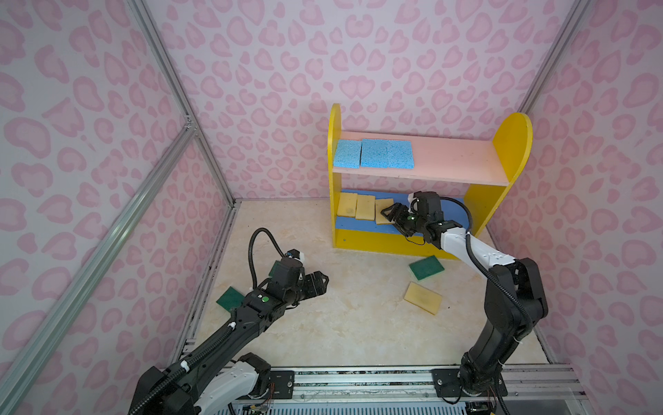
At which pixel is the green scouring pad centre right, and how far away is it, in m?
(421, 269), 0.980 m
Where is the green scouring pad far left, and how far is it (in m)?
(230, 297), 0.899 m
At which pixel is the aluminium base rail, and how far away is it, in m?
(409, 386), 0.752 m
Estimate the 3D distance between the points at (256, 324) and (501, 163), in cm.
78.4
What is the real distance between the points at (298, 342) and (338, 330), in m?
0.13
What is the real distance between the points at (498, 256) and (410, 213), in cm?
33.2
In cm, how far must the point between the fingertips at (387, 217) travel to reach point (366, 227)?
8.4
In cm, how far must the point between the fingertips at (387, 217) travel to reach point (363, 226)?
9.3
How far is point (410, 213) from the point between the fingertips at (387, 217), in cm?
11.2
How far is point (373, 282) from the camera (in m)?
0.97
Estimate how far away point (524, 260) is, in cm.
51.3
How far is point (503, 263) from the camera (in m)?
0.51
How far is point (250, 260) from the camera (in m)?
0.62
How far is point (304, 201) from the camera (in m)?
1.23
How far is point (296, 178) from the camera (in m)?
1.18
